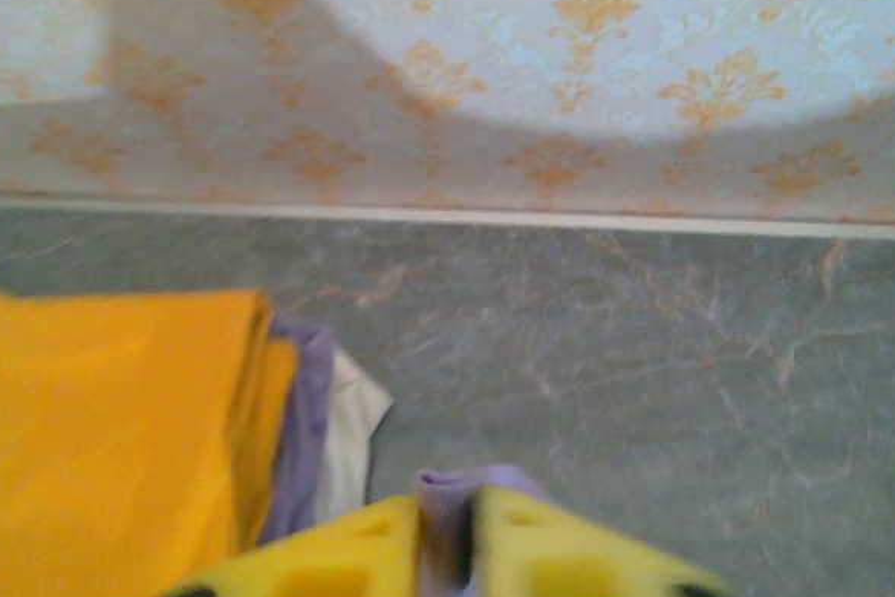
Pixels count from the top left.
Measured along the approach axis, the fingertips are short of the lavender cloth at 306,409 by 6.2 inches.
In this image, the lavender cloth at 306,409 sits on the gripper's left.
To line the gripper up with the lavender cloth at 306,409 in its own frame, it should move 2.6 inches to the left and 3.8 inches down.
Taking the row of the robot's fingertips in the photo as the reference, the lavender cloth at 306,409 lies above it.
